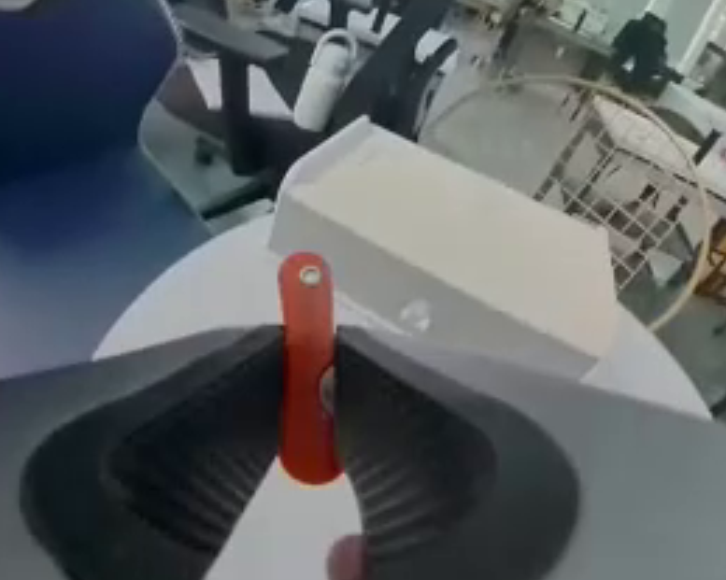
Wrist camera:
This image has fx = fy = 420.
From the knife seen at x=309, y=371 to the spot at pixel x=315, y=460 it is 2.6 centimetres.
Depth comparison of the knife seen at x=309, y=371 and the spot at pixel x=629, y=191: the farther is the spot at pixel x=629, y=191.
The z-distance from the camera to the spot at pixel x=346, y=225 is 27.6 centimetres.
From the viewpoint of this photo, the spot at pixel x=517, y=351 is 28.1 centimetres away.
